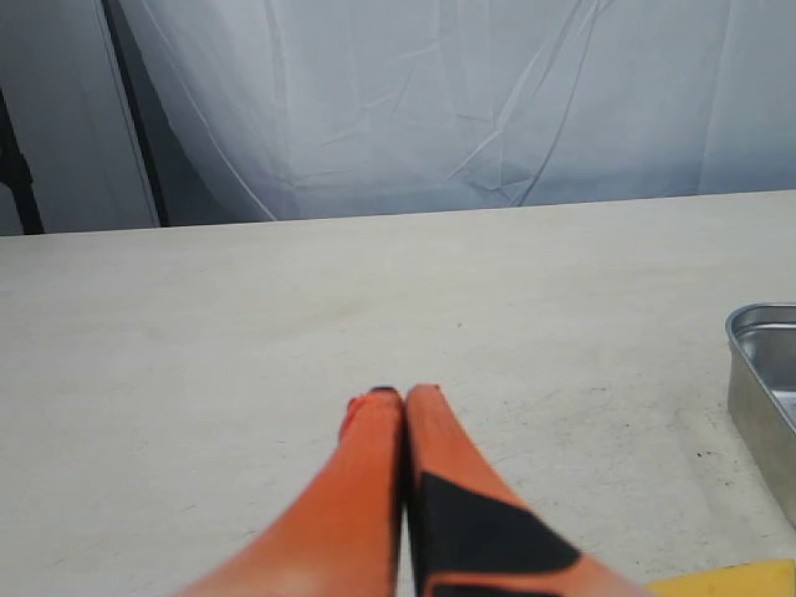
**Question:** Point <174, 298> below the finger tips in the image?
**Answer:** No.

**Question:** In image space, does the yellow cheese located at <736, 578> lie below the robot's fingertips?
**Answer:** Yes.

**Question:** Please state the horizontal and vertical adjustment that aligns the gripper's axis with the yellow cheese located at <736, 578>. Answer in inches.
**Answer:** To line the gripper up with the yellow cheese located at <736, 578> in its own frame, it should move 6.3 in right and 6.6 in down.

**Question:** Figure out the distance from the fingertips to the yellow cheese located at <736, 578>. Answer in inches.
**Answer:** Distance from the claw tips to the yellow cheese located at <736, 578> is estimated at 10.4 in.

